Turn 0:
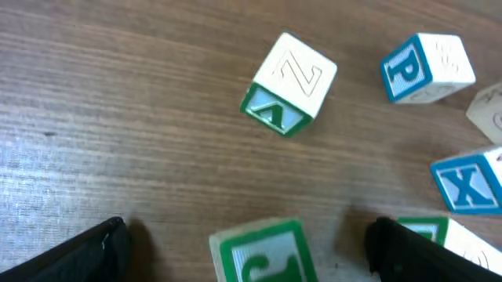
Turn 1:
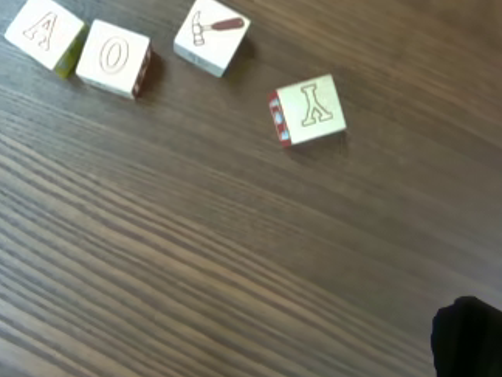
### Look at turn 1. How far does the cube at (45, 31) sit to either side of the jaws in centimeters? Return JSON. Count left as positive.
{"left_cm": 8.0}

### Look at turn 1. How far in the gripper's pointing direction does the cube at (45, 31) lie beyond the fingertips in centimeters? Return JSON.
{"value_cm": 18.2}

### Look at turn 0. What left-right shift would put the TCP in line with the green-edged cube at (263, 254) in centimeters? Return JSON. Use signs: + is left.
{"left_cm": -0.5}

